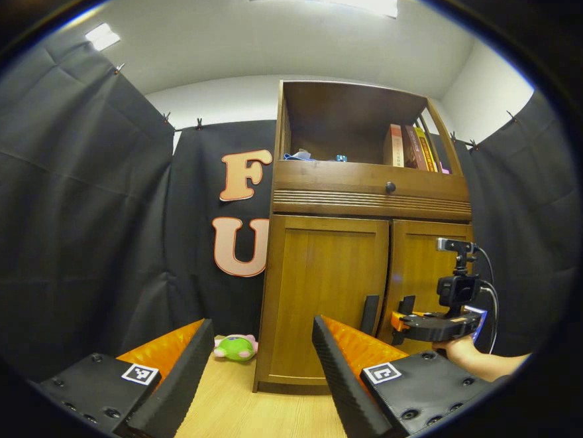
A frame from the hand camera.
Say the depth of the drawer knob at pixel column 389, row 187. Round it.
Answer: Close to 0.49 meters.
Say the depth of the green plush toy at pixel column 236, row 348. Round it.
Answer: Close to 0.61 meters.
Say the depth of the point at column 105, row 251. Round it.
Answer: Close to 0.53 meters.
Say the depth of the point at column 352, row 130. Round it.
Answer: Close to 0.92 meters.
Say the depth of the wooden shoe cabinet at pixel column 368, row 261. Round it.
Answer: Close to 0.47 meters.
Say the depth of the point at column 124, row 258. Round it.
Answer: Close to 0.65 meters.
